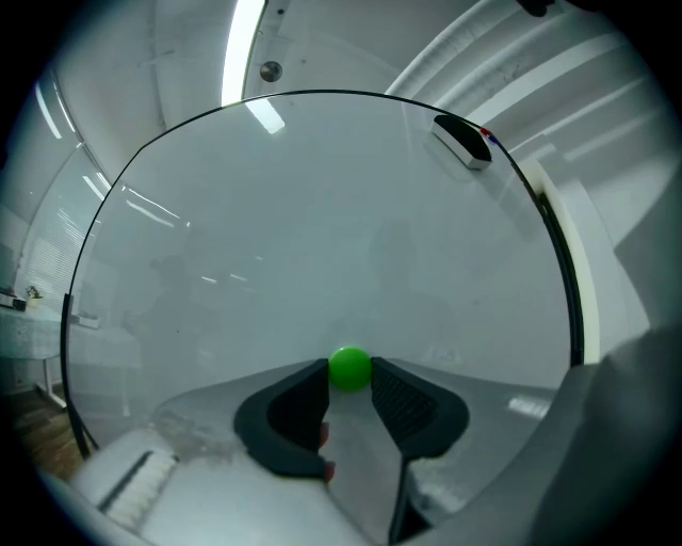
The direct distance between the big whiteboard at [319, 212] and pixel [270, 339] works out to 11 cm.
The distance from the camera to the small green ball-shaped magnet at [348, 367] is 10 cm.
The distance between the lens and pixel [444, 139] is 18 cm.
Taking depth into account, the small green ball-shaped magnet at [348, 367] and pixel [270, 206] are 15 cm apart.
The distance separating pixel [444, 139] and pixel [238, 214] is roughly 31 cm.
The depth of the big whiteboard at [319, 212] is 13 cm.
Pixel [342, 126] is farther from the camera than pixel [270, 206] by 5 cm.
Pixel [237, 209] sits 13 cm from the camera.
